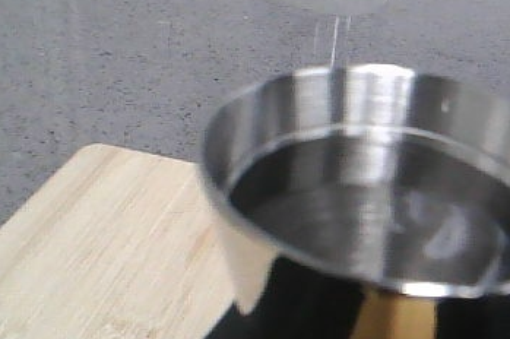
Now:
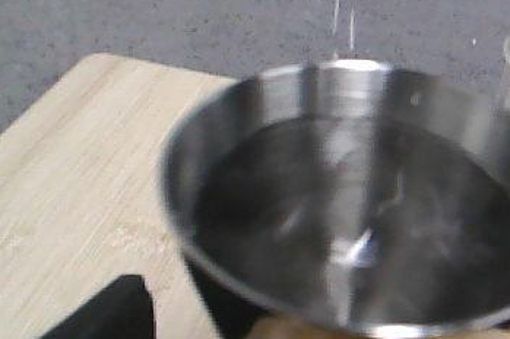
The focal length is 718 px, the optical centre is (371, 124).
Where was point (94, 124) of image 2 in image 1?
[88, 217]
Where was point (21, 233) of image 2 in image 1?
[14, 330]
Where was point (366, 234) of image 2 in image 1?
moved
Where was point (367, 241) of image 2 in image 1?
moved
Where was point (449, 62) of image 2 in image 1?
hidden
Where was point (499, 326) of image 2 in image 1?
moved
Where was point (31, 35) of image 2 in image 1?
[32, 121]
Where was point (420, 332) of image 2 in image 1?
moved
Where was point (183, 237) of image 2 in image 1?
moved
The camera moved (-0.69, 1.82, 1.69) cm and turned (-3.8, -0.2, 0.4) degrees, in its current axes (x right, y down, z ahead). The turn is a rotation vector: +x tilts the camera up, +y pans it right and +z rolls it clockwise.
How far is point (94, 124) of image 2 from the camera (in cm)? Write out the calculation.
Match in image 1: (88, 217)
Lens distortion: small
Without the rotation = (88, 217) rotated by (3.8, 0.2, -0.4) degrees = (93, 171)
Parallax in y = 171 − 124 = 47 px
Pixels from centre = 171 − 124 = 47 px
Depth = (focal length × move down − pixels from centre × move ahead) ÷ parallax = (718 × 1.82 − 47 × 1.69) ÷ 47 = (1306.76 − 79.43) ÷ 47 = 1227.33 ÷ 47 = 26.1 cm
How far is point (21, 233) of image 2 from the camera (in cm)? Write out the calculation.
Match in image 1: (14, 330)
Lens distortion: small
Without the rotation = (14, 330) rotated by (3.8, 0.2, -0.4) degrees = (24, 281)
Parallax in y = 281 − 233 = 48 px
Pixels from centre = 281 − 124 = 157 px
Depth = (focal length × move down − pixels from centre × move ahead) ÷ parallax = (718 × 1.82 − 157 × 1.69) ÷ 48 = (1306.76 − 265.33) ÷ 48 = 1041.43 ÷ 48 = 21.7 cm
